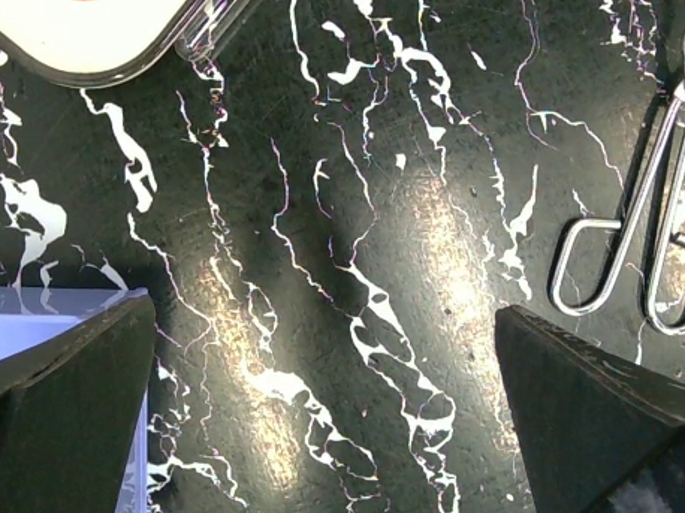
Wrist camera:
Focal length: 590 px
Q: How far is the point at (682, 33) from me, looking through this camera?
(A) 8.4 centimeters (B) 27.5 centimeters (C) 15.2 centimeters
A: (B)
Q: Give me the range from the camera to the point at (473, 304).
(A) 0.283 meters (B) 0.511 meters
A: (A)
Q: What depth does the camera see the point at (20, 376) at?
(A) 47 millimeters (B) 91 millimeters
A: (B)
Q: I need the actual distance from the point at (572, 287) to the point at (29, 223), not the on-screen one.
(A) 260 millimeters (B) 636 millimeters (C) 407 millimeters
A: (A)
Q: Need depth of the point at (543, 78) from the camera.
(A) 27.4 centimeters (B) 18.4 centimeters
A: (A)
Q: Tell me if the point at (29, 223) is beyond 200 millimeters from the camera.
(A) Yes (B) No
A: (A)
